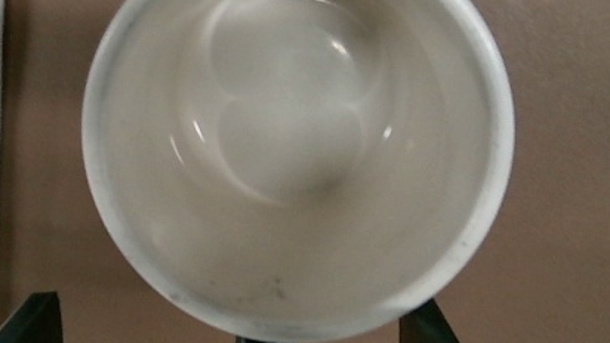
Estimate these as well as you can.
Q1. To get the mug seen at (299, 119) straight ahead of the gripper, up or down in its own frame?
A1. up

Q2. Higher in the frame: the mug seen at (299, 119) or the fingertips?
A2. the mug seen at (299, 119)

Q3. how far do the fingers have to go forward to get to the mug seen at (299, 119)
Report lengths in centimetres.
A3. 4.0 cm

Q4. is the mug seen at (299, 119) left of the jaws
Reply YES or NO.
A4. NO

